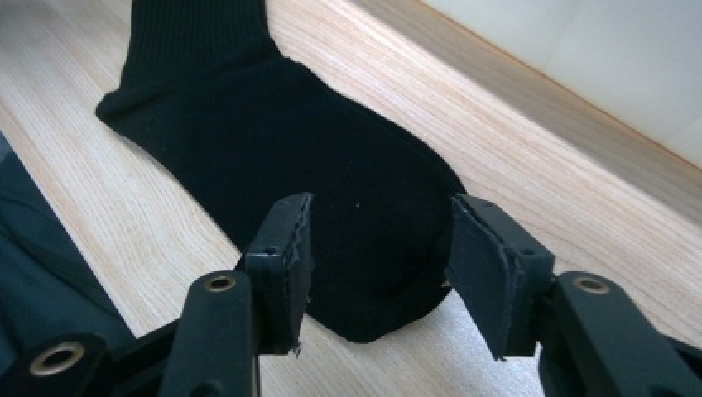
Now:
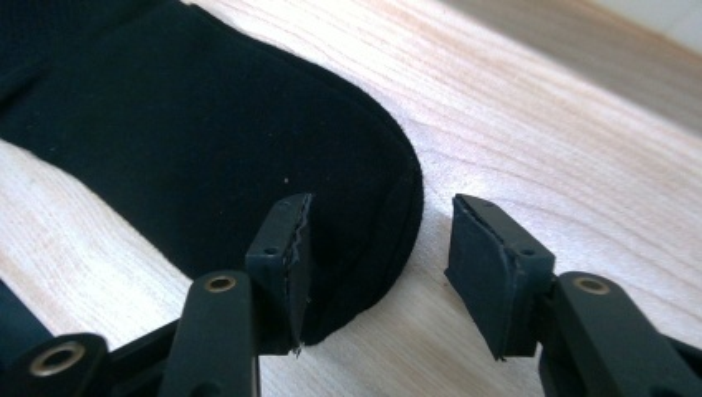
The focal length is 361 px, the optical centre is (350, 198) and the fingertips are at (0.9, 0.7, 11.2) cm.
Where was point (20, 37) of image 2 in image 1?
[156, 63]
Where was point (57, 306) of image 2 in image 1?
[127, 285]
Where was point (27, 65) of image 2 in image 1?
[157, 83]
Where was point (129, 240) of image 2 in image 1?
[206, 236]
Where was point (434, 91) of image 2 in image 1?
[482, 157]
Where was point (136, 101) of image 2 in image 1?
[240, 125]
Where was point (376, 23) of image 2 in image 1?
[439, 100]
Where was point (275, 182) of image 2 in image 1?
[348, 206]
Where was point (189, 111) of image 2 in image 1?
[282, 139]
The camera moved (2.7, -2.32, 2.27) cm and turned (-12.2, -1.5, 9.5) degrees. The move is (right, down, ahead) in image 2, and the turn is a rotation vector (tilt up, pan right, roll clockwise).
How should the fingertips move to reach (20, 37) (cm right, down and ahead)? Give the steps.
Same point in image 1: (156, 63)
Lens distortion: small
With the camera's turn undone = (156, 63) rotated by (12.2, 1.5, -9.5) degrees = (122, 8)
Disparity in x = 122 - 20 = 102 px
Pixels from centre = 122 - 350 = -228 px
Depth = (focal length × move right - pixels from centre × move ahead) / disparity = (361 × 2.7 - (-228) × 2.27) / 102 = (974.7 - (-517.56)) / 102 = 1492.26 / 102 = 14.6 cm
Right of the camera = (x - centre x) × depth / focal length = (20 - 350) × 14.6 / 361 = -13.3 cm
Down from the camera = (y - centre y) × depth / focal length = (37 - 198) × 14.6 / 361 = -6.5 cm
From the fingertips = (right, down, depth) - fingertips = (-13.3, -6.5, 14.6) - (0.9, 0.7, 11.2) = (-14.2, -7.2, 3.4) cm
Between the fingers? no
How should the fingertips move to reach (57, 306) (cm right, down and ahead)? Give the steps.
Same point in image 1: (127, 285)
Lens distortion: small
With the camera's turn undone = (127, 285) rotated by (12.2, 1.5, -9.5) degrees = (158, 239)
Disparity in x = 158 - 57 = 101 px
Pixels from centre = 158 - 350 = -192 px
Depth = (focal length × move right - pixels from centre × move ahead) / disparity = (361 × 2.7 - (-192) × 2.27) / 101 = (974.7 - (-435.84)) / 101 = 1410.54 / 101 = 14.0 cm
Right of the camera ≈ -11.5 cm
Down from the camera ≈ 4.3 cm
From the fingertips = (right, down, depth) - fingertips = (-11.5, 4.3, 14.0) - (0.9, 0.7, 11.2) = (-12.4, 3.6, 2.8) cm
Between the fingers? no
